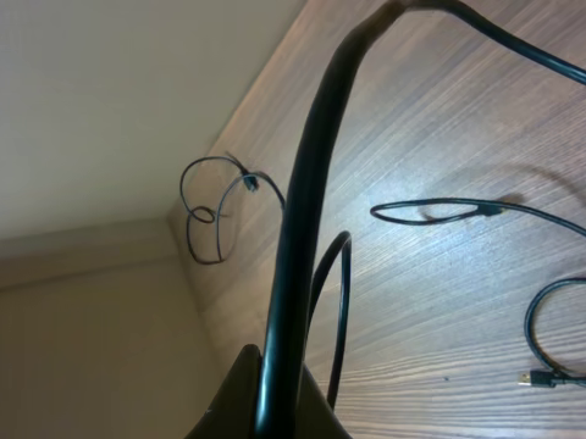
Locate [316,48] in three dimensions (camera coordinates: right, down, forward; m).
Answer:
(0.033, -0.246, 0.569)

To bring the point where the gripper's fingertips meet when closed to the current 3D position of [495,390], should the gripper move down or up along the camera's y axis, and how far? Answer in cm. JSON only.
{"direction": "down", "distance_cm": 15.6}

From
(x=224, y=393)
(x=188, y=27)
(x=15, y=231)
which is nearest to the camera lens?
(x=224, y=393)

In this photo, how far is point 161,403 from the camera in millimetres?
859

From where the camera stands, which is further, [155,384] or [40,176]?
[155,384]

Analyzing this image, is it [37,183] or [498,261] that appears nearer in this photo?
[498,261]

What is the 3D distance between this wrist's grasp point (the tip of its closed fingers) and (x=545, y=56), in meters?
0.396

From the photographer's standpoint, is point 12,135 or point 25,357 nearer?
point 12,135

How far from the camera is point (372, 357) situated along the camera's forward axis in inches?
22.82

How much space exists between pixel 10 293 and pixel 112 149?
1.340ft

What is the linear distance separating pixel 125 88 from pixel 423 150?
434 mm

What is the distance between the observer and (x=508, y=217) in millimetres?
412

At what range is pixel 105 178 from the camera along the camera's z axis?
2.544 feet

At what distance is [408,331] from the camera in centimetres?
52.6

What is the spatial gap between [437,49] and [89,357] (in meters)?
0.862

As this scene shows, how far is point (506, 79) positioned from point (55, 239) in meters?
0.926

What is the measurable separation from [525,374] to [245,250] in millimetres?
512

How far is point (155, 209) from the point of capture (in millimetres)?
995

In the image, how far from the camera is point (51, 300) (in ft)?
2.745

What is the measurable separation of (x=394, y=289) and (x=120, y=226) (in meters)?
0.733

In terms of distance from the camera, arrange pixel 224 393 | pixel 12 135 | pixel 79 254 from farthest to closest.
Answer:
pixel 79 254 > pixel 12 135 > pixel 224 393

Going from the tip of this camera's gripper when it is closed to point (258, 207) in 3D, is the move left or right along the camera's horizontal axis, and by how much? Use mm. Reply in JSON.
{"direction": "left", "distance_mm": 60}

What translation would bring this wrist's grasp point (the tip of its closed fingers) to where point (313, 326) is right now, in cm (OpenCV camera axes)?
(3.8, 14.4, 57.2)

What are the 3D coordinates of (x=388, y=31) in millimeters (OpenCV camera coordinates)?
(114, -226, 477)

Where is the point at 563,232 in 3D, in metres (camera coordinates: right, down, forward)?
(0.251, 0.012, 0.379)

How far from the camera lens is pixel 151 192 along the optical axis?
906 mm

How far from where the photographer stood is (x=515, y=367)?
43.0cm
